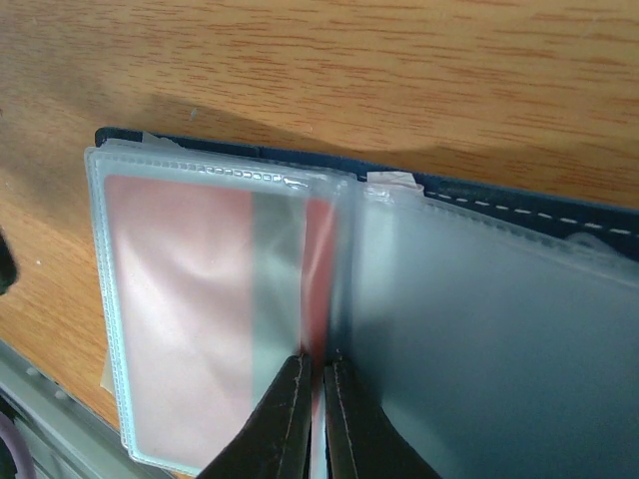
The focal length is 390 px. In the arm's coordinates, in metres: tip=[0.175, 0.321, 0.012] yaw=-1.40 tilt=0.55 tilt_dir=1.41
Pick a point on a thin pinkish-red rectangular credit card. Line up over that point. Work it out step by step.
Thin pinkish-red rectangular credit card: at (181, 300)
Going straight down, the gripper lands at: (319, 375)
Offset right in the image ≈ -0.034 m
Offset up in the image ≈ 0.016 m
Image right, in the arm's axes = (cos(yaw), sin(yaw)) = (cos(-1.40), sin(-1.40)) = (0.170, -0.985)
Image up, in the arm's axes = (-sin(yaw), cos(yaw)) = (0.985, 0.170)
Move = offset right * image right + offset up * image up = -0.034 * (0.170, -0.985) + 0.016 * (0.985, 0.170) = (0.010, 0.036) m
Target = tip + move = (0.175, 0.321) + (0.010, 0.036) = (0.185, 0.357) m
Length of the move = sqrt(0.010^2 + 0.036^2) = 0.037 m
Lined up before the move (within 0.02 m)? 0.037 >= 0.02, so no
